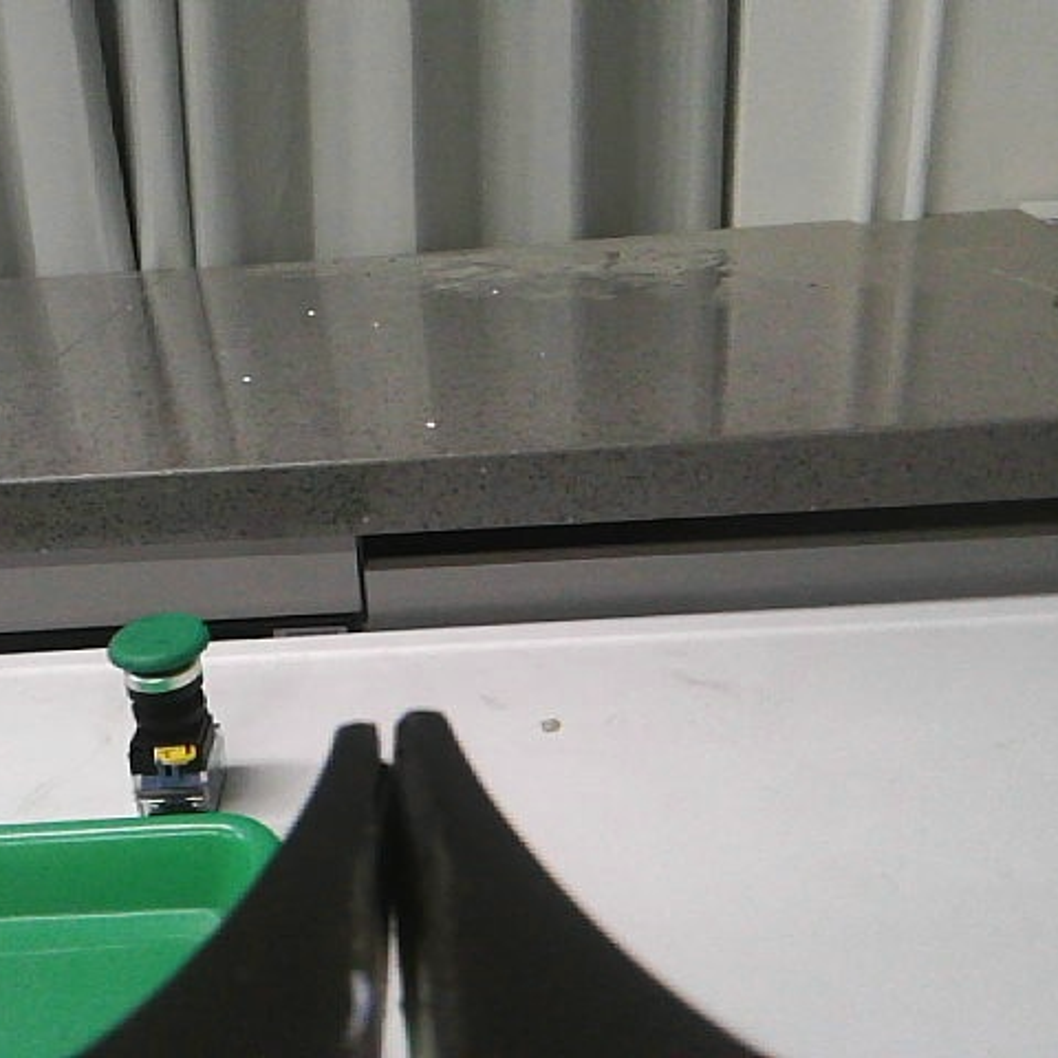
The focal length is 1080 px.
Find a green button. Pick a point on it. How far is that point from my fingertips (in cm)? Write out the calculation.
Where the fingertips would meet: pixel (408, 801), depth: about 11.7 cm
Green button: pixel (155, 644), depth: about 41.3 cm
Ahead = object depth - fingertip depth = 41.3 - 11.7 = 29.6 cm
Right of the fingertips: about -8.9 cm
Down from the fingertips: about 2.2 cm
Distance = sqrt(ahead^2 + right^2 + down^2) = sqrt(29.6^2 + (-8.9)^2 + 2.2^2) = 31.0 cm
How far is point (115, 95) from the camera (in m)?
1.081
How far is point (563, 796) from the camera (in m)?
0.430
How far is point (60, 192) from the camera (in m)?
1.093
